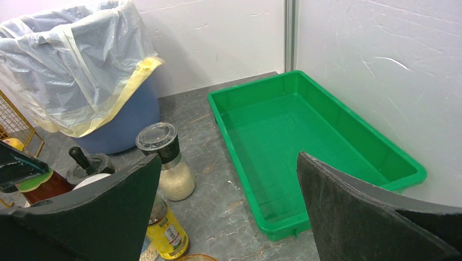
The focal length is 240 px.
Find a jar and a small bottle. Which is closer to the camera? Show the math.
Jar: at (158, 141), depth ≈ 34.1 cm
Small bottle: at (165, 233), depth ≈ 29.0 cm
Comparison: 29.0 < 34.1
Closer to the camera: small bottle
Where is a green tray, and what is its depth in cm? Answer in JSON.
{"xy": [281, 118], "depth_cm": 55.0}
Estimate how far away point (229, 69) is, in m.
0.716
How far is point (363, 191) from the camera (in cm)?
8.4
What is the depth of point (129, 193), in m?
0.105
